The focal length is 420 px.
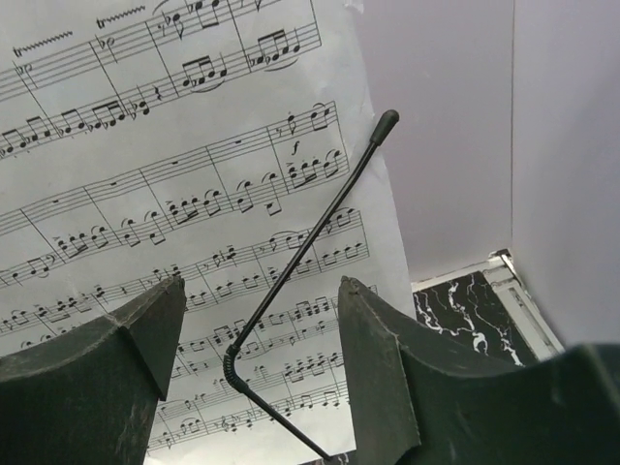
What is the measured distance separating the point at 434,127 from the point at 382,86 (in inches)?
4.00

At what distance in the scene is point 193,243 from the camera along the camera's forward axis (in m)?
0.168

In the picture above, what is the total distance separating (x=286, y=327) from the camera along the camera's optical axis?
0.198 m

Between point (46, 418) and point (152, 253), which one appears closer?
point (46, 418)

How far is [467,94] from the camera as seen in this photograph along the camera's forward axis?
0.558 metres

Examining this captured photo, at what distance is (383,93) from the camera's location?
540mm

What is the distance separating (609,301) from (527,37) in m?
0.321

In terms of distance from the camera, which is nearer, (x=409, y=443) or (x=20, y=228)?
(x=409, y=443)

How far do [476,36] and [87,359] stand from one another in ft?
1.809

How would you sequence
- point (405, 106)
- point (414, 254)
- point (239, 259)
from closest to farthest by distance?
point (239, 259), point (405, 106), point (414, 254)

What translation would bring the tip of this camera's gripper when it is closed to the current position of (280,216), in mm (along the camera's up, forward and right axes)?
(26, 21, 7)

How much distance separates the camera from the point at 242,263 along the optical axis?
0.580ft

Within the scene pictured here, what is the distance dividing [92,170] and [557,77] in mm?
475

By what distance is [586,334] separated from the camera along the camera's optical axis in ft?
1.973

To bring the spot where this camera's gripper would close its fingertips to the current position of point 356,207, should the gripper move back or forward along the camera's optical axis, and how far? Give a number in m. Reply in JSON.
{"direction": "forward", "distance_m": 0.022}

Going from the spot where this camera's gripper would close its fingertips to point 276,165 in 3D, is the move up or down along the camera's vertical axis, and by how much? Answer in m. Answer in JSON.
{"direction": "up", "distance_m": 0.044}

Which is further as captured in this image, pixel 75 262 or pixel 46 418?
pixel 75 262

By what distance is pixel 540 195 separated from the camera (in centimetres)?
59.6

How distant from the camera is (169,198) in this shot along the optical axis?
0.514ft

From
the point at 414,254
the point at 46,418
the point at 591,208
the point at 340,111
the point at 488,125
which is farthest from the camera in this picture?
the point at 414,254

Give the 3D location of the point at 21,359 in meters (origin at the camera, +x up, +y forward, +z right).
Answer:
(-0.023, 0.070, -0.051)

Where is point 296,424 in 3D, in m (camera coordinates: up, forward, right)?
(-0.102, 0.221, -0.007)

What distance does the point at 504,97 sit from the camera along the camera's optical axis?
1.862ft

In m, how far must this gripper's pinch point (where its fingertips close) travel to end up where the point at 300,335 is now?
0.063

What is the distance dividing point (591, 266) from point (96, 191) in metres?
0.570

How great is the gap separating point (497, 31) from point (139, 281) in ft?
1.666

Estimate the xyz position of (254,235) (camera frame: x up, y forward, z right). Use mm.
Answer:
(-1, 171, -23)
